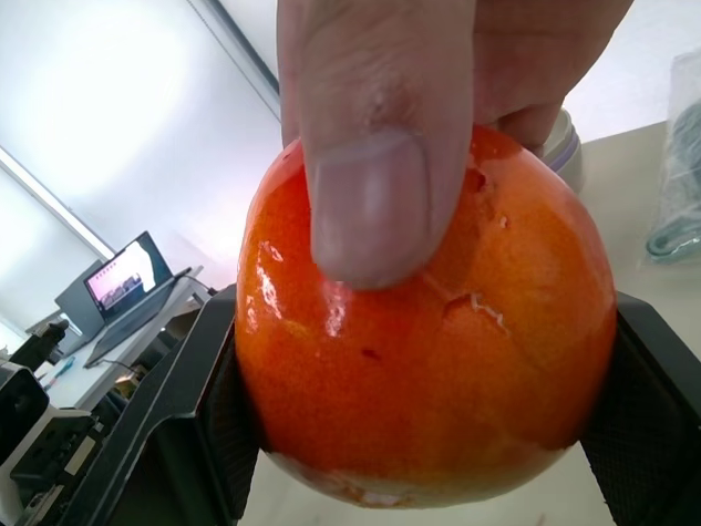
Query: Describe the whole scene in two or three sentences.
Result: A glossy orange-red round object, which looks like a tomato or similar produce, fills the middle of the view between two black gripper jaws, and a person's thumb rests on it from above. On the left, an open laptop with a lit screen stands on a white table, near some dark equipment. Behind are pale, bright walls, and a clear plastic bag lies on a light surface at the right.
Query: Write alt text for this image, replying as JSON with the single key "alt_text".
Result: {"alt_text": "Close-up of a thumb pressing on a glossy orange-red round object held between black gripper jaws, with an open laptop behind."}
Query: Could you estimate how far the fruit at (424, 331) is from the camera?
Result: roughly 57 mm
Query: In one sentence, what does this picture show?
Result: A hand holds a shiny, round, orange-red fruit or vegetable between the black jaws of a gripper, with a laptop on a table in the background.
